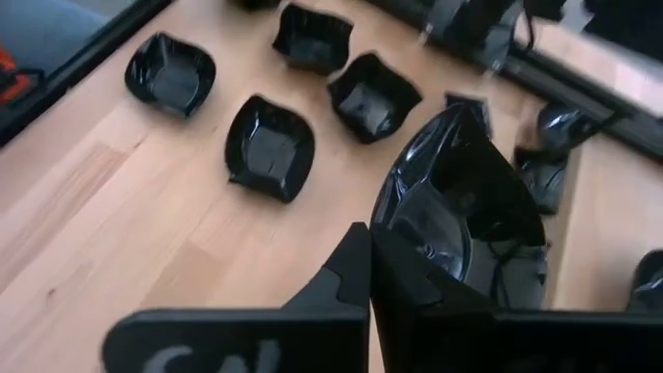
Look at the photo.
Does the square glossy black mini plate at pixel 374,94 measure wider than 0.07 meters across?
yes
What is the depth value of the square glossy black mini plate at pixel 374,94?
0.426 meters
